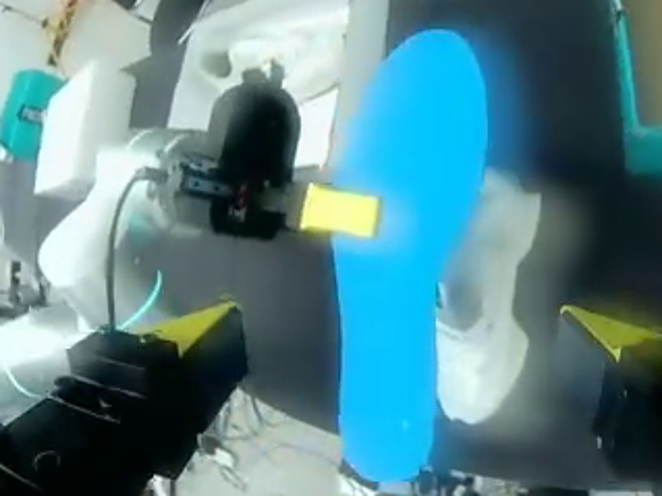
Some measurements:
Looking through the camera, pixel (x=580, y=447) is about 421 mm away.
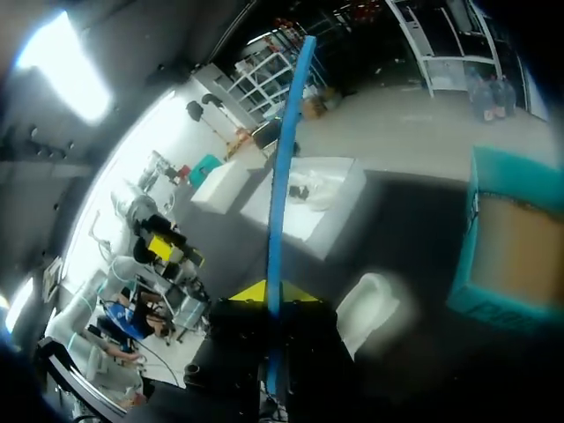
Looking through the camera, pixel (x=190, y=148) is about 3959 mm away.
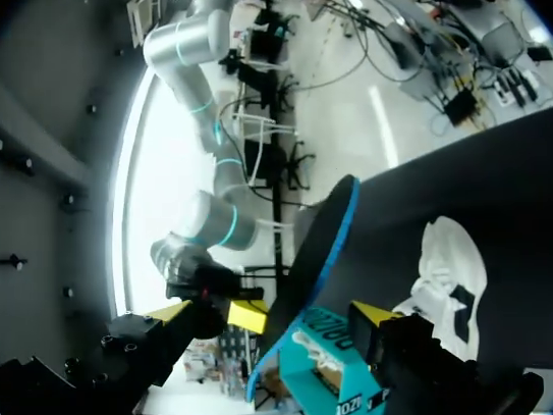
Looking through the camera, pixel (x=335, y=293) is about 632 mm away.
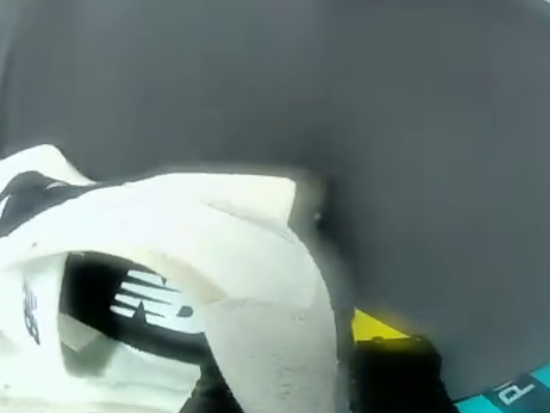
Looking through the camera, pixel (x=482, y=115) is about 135 mm away.
